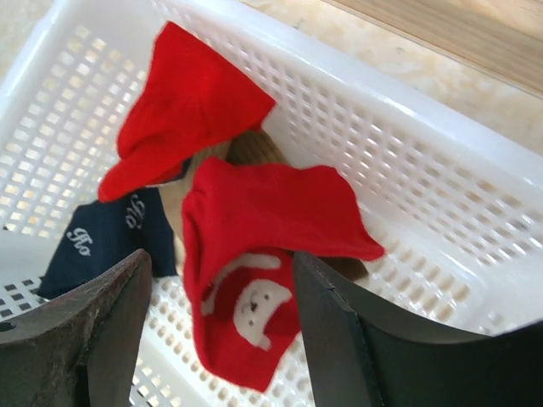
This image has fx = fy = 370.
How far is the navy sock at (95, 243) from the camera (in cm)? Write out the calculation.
True size ≈ 9.4 cm
Edge pixels: (54, 252), (171, 229)
Apparent size = √((171 - 54)² + (252 - 229)²) = 119 px
Distance = focal length × true size / apparent size = 370 × 9.4 / 119 = 29.2 cm
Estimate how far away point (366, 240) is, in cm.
22.9
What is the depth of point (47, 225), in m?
0.306
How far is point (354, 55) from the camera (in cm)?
26.6
